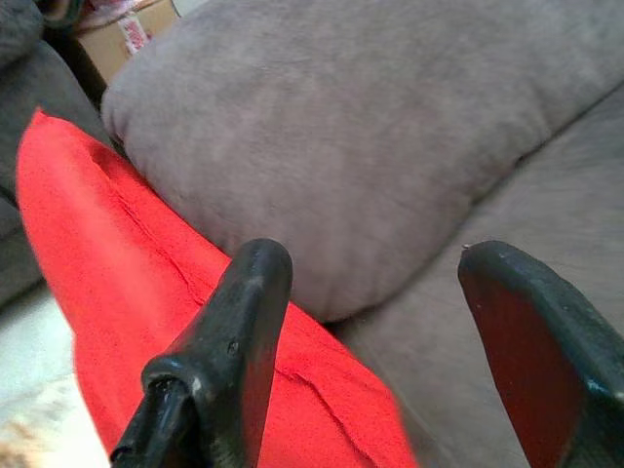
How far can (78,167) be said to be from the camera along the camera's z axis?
0.830 feet

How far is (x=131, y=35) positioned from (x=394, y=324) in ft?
2.995

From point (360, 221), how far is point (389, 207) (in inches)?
0.82

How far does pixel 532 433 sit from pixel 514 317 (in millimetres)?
21

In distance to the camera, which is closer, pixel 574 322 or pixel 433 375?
pixel 574 322

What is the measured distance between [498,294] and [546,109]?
0.894 feet

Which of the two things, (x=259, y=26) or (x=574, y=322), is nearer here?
(x=574, y=322)

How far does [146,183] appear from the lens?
267 mm

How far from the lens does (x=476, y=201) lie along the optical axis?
0.278 m

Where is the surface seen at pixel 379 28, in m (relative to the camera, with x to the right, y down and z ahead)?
(0.042, -0.126, 0.243)

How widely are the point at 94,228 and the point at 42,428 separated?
730mm

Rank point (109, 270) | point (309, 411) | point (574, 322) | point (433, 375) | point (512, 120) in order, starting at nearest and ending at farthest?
point (574, 322)
point (309, 411)
point (109, 270)
point (433, 375)
point (512, 120)

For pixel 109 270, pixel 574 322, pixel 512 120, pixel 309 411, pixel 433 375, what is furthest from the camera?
pixel 512 120

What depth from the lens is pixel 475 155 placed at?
0.255m

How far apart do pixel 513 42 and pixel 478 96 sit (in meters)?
0.058

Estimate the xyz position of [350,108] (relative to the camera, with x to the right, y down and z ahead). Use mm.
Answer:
(22, -70, 224)

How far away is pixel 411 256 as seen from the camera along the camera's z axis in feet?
0.819

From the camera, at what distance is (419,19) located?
0.251 m

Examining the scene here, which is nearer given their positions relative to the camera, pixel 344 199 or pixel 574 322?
pixel 574 322

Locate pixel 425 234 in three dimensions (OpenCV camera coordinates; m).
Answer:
(0.072, 0.002, 0.249)

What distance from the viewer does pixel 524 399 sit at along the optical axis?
7.6 centimetres

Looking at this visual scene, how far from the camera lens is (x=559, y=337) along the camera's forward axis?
2.54 inches

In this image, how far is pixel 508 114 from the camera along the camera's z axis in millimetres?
268
